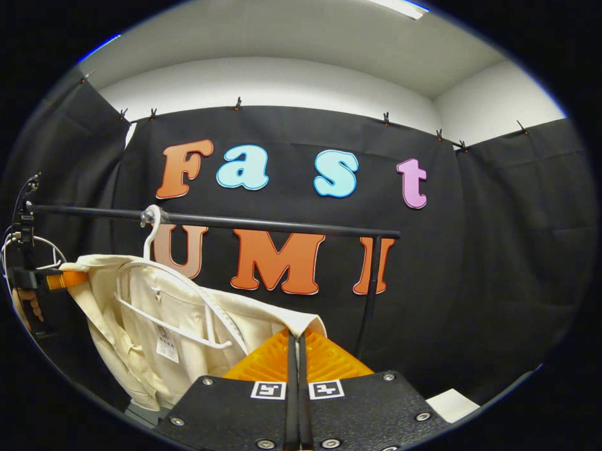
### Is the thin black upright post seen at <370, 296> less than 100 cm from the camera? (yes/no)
yes

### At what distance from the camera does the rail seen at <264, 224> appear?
32.5 cm

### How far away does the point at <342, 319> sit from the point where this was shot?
77.3 cm

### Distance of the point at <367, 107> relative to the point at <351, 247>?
120.1 cm

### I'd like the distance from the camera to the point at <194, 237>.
79.9 cm

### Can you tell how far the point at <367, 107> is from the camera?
120.2 cm

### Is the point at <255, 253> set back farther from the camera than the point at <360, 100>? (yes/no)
no

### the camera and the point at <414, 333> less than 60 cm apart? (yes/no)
no

